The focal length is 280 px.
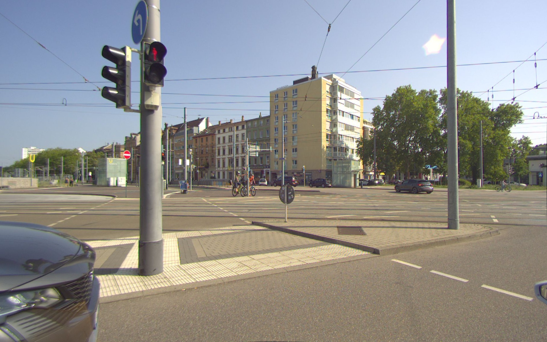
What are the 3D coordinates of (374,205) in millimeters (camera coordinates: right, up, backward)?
(4864, -1545, -13822)

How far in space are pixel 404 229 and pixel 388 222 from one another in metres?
1.08

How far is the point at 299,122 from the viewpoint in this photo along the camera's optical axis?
2561 inches

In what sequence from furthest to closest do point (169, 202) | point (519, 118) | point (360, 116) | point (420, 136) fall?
point (360, 116), point (519, 118), point (420, 136), point (169, 202)

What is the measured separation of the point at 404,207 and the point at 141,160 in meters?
12.2

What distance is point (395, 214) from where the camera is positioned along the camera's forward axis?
10.6 meters

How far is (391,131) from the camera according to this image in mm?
58266

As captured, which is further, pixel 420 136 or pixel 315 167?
pixel 315 167

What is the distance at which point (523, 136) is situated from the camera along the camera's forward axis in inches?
2287

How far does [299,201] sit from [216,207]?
17.5 feet

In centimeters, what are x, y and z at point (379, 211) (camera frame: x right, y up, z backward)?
(434, -153, -1178)

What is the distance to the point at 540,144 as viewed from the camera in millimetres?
77425

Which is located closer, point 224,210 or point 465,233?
point 465,233

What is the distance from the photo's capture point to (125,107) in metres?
3.98

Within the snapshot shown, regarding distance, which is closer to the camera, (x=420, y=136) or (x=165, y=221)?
(x=165, y=221)

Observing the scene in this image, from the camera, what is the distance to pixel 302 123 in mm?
64488

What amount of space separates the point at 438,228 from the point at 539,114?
1759cm

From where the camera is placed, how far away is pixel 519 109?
57.8 m

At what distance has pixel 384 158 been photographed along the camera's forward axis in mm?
53887

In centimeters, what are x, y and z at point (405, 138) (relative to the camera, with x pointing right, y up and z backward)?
(2801, 718, -6059)

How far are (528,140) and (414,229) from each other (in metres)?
70.8

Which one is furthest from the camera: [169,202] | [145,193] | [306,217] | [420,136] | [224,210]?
[420,136]

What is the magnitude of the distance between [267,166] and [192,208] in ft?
197
